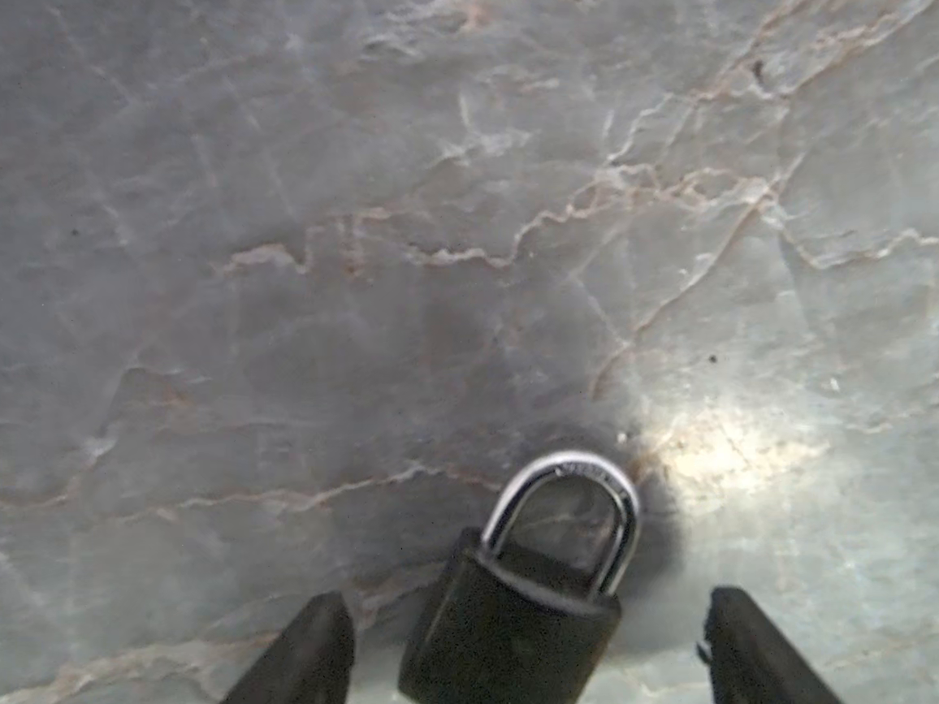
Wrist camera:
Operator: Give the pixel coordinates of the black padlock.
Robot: (510, 646)
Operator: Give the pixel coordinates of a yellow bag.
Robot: I can't tell, because I don't see any yellow bag.
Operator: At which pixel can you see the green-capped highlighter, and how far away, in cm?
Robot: I can't find the green-capped highlighter in this picture.
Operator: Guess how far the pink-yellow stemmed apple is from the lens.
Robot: There isn't a pink-yellow stemmed apple in this view.
